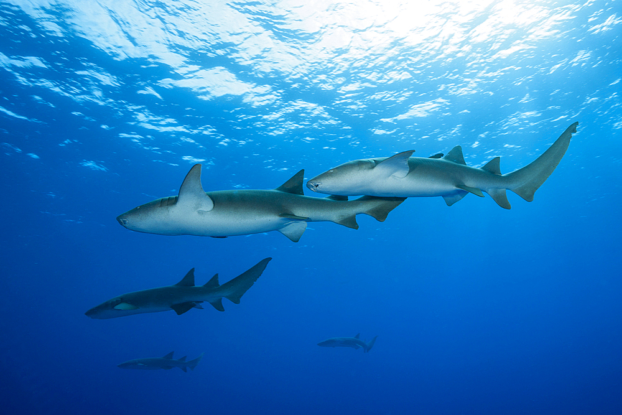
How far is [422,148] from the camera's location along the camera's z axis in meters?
21.1

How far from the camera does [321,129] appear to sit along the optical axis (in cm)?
1830

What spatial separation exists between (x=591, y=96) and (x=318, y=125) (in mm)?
17482

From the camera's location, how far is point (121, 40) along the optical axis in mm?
12367

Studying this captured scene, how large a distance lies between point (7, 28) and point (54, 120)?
5.76m

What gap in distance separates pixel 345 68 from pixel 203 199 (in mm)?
13473

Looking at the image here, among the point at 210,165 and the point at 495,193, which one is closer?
the point at 495,193

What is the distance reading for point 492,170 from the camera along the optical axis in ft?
12.2

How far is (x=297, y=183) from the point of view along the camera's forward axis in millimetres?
3582

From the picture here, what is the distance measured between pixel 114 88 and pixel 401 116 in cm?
1556

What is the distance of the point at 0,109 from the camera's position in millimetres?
15844

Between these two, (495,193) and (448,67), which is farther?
(448,67)

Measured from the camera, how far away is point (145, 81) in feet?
46.5

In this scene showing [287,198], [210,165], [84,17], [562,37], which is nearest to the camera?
[287,198]

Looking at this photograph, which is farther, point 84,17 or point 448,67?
point 448,67

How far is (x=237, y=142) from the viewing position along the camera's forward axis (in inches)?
741

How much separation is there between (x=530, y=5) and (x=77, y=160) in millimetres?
26722

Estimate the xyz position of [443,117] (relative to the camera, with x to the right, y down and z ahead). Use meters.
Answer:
(8.31, -5.64, 18.41)

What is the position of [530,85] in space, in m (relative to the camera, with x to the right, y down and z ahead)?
(12.53, -6.96, 16.81)

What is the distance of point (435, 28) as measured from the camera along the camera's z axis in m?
12.8

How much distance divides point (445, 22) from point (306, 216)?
13.6 m

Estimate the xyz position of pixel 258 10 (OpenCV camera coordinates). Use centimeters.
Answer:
(-205, -767, 1145)

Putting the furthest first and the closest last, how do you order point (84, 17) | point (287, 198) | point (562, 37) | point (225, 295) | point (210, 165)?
point (210, 165) → point (562, 37) → point (84, 17) → point (225, 295) → point (287, 198)
